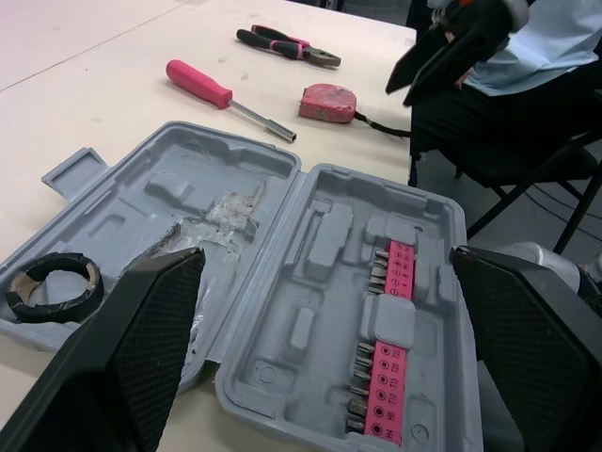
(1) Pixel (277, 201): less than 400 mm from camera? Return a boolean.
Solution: True
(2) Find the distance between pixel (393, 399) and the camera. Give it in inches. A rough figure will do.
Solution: 7 in.
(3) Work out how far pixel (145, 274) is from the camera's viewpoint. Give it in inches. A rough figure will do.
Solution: 3 in.
